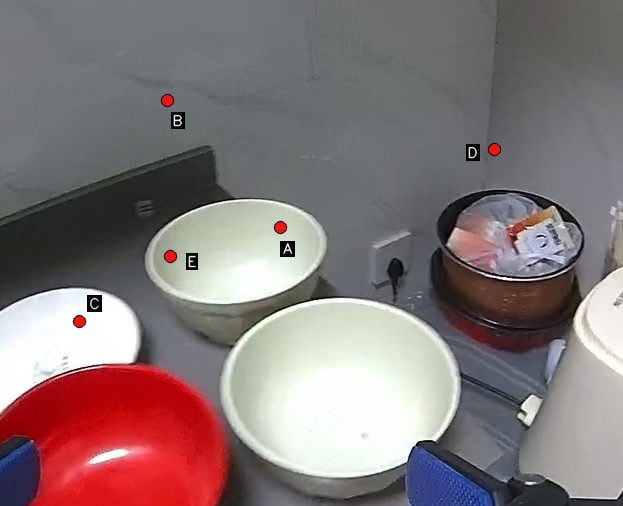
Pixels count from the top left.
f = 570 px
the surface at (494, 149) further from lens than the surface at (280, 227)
Yep

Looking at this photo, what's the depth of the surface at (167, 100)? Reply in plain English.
It's about 63.3 cm away.

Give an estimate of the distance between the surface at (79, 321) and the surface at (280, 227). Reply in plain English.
It comes to 20.0 cm.

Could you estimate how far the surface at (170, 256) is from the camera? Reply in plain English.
About 48.6 cm.

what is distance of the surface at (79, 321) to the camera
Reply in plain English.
I'd say 47.5 cm.

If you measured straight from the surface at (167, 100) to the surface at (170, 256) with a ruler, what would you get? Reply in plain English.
23.8 cm or so.

